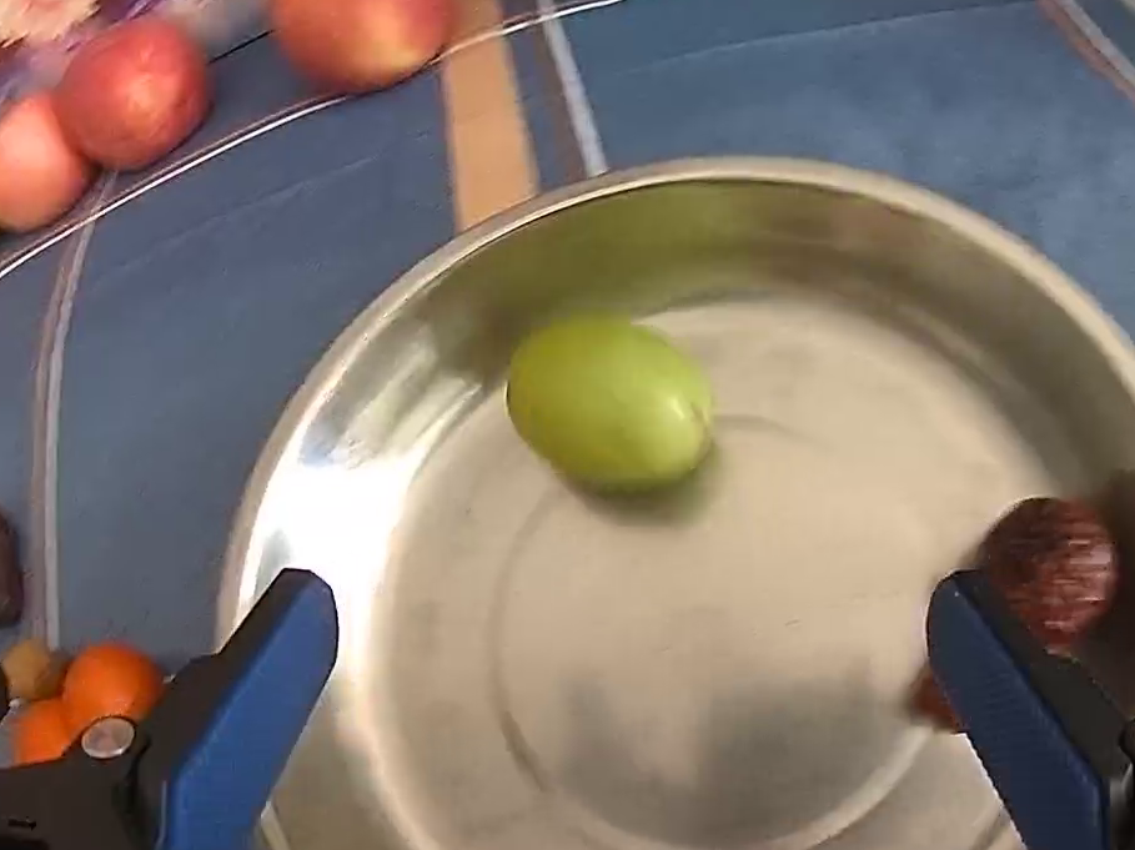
Which way in the image would the green fruit seen at (609, 403) need to slide to cover the dark wrinkled date, left or right?

right

Which direction should the dark wrinkled date be nudged, left or right, to bring it sideways toward the green fruit seen at (609, 403) in the picture?

left

Working up from the photo's lower edge, would the dark wrinkled date be met sooner than the green fruit seen at (609, 403)?

yes

